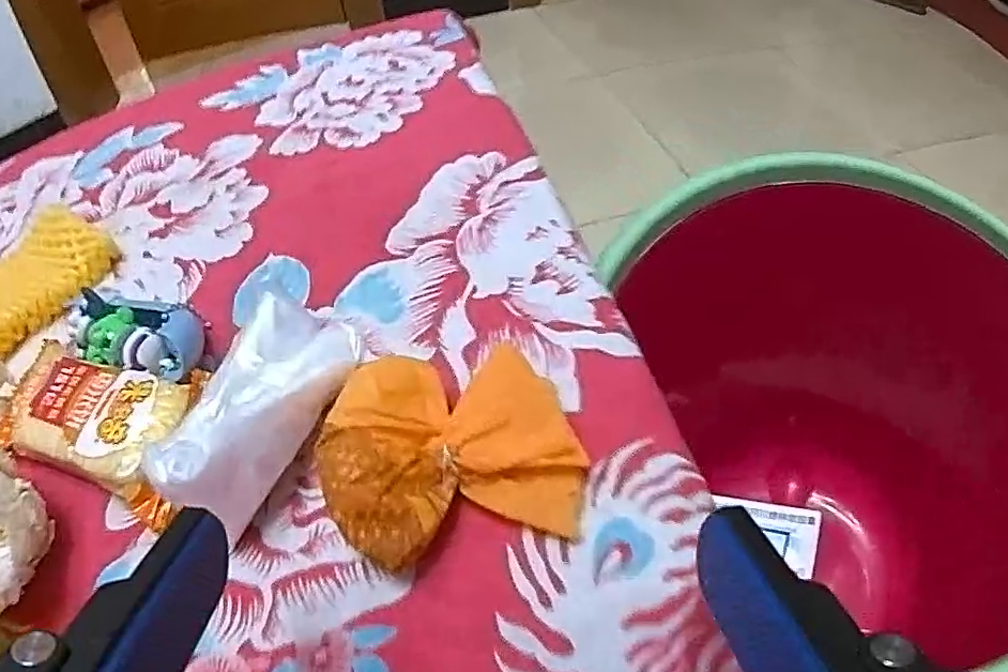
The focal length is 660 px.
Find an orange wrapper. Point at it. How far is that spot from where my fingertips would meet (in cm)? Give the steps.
Where the fingertips would meet: at (464, 517), depth ≈ 12.9 cm
Orange wrapper: at (394, 454), depth ≈ 16.0 cm
Forward = object depth − fingertip depth = 16.0 − 12.9 = 3.1 cm
Right of the fingertips ≈ -1.7 cm
Down from the fingertips ≈ -0.8 cm
Distance = √(forward² + right² + down²) = √(3.1² + (-1.7)² + (-0.8)²) = 3.6 cm
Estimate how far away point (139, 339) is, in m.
0.208
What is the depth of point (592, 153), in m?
1.205
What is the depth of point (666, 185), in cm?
110.8
